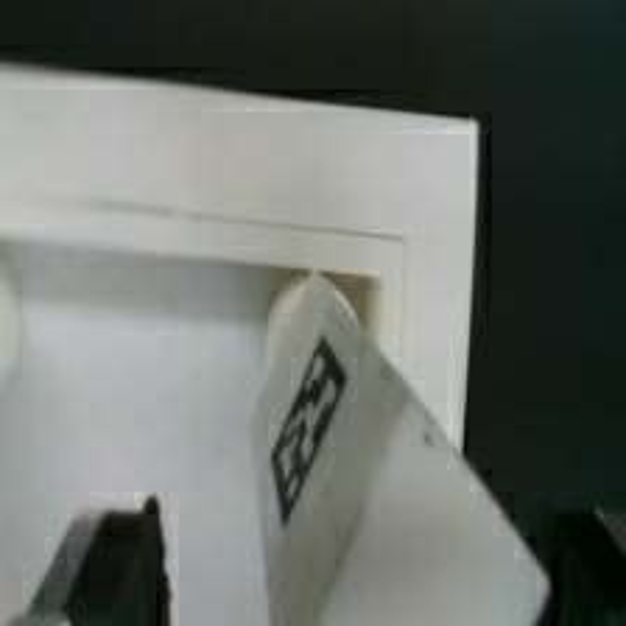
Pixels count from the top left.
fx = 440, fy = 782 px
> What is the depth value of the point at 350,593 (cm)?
6.3 centimeters.
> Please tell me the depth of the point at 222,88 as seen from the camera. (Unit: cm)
15.2 centimeters.
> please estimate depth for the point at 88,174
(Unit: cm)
12.4 centimeters.
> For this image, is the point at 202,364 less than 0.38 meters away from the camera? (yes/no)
Yes.
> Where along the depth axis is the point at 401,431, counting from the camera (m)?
0.062 meters.
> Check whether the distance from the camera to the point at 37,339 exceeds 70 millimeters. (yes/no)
Yes.
